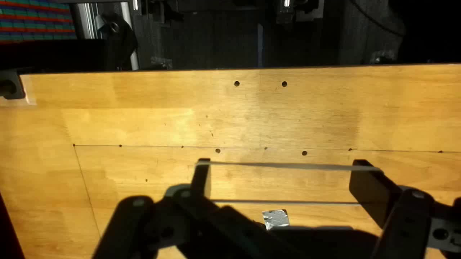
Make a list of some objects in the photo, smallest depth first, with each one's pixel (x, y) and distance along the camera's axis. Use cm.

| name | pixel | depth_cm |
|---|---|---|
| silver duct tape piece | [301, 166] | 48.3 |
| black clamp | [11, 86] | 49.4 |
| silver duct tape piece | [279, 218] | 52.9 |

